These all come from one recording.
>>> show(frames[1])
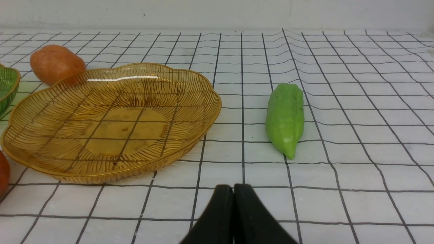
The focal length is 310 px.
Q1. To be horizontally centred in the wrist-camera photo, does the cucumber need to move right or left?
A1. Left.

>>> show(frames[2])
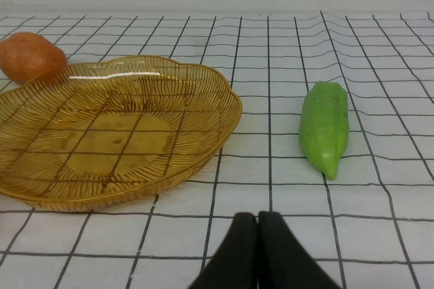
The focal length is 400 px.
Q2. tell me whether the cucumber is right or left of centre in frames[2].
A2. Right.

